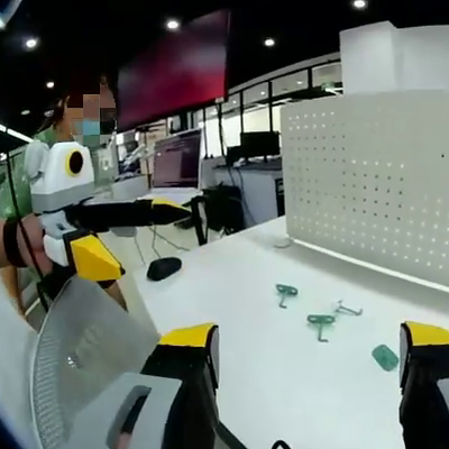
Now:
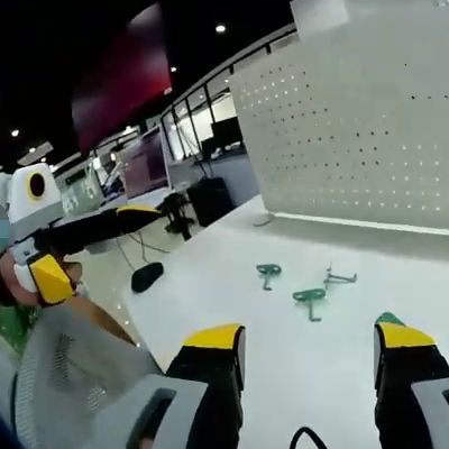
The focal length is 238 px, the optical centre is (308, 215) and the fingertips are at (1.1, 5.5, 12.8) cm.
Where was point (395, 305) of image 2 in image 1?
[393, 342]
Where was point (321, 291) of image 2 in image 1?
[331, 318]
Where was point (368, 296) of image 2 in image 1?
[370, 330]
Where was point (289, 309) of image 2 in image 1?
[301, 328]
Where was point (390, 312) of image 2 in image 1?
[386, 345]
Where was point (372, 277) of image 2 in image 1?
[375, 314]
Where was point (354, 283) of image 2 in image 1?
[359, 316]
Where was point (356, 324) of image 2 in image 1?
[358, 353]
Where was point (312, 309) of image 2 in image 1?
[321, 332]
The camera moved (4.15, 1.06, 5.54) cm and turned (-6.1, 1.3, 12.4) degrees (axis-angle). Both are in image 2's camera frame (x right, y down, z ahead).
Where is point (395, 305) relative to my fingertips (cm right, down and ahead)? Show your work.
In image 1: (393, 342)
Lens distortion: too large to triangulate
Depth ≈ 27.0 cm
Right of the camera ≈ 11.0 cm
Down from the camera ≈ 11.3 cm
From the fingertips = (right, down, depth) - fingertips = (11.0, 11.3, 27.0) - (1.1, 5.5, 12.8) = (9.9, 5.8, 14.2) cm
Between the fingers? no
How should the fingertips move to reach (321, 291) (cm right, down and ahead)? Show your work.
In image 1: (331, 318)
Lens distortion: too large to triangulate
Depth ≈ 31.1 cm
Right of the camera ≈ 1.8 cm
Down from the camera ≈ 10.2 cm
From the fingertips = (right, down, depth) - fingertips = (1.8, 10.2, 31.1) - (1.1, 5.5, 12.8) = (0.7, 4.7, 18.3) cm
Between the fingers? no
